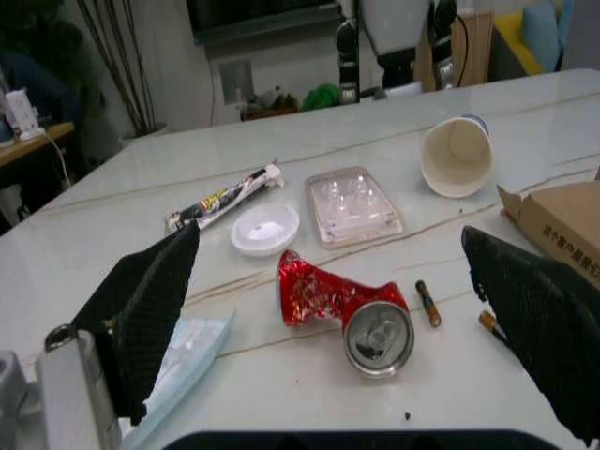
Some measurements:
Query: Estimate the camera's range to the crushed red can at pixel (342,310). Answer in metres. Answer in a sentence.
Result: Relative to the camera, the crushed red can at pixel (342,310) sits at a depth of 0.255 m.
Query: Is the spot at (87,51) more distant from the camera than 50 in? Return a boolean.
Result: true
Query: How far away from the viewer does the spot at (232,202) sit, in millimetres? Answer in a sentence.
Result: From the lens, the spot at (232,202) is about 491 mm away.
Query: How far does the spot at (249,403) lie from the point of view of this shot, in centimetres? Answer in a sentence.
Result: Looking through the camera, the spot at (249,403) is about 25.0 cm away.
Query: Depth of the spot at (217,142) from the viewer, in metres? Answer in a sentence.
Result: Along the camera's viewing axis, the spot at (217,142) is 0.818 m out.
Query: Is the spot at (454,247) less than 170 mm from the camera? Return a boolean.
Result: false
